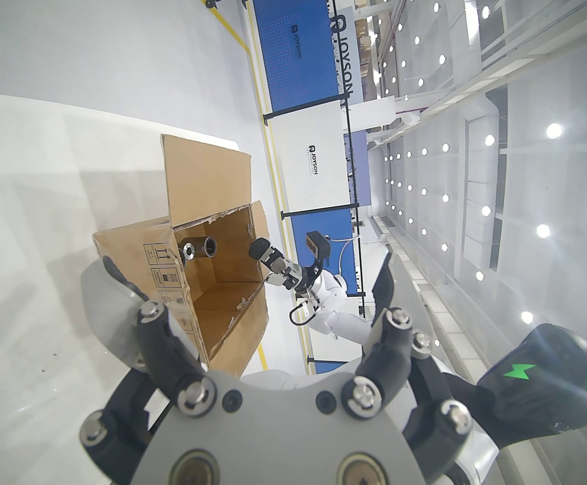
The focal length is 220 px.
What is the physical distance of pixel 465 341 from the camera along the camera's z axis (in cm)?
458.0

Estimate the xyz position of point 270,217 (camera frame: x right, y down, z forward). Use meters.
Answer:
(-0.134, -0.396, 3.019)

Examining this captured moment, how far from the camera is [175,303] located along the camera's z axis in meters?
0.336

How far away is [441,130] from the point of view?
17.324 ft

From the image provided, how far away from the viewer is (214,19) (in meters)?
1.922

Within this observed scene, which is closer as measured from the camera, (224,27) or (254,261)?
(254,261)

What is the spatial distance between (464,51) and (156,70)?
18.159 ft

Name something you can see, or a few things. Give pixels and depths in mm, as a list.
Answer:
- box [219,285]: 655 mm

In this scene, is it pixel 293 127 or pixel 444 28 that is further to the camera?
pixel 444 28

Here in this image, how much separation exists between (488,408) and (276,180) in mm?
3167

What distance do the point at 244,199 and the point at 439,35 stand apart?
6.753m

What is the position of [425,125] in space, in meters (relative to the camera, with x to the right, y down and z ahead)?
(3.996, -3.341, 5.832)

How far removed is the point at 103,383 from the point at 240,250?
0.402m

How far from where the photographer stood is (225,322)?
1.521ft

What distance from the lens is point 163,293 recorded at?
1.099ft

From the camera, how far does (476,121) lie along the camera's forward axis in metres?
4.269

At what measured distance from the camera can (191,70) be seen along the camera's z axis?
1586 mm

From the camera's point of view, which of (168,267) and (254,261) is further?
(254,261)
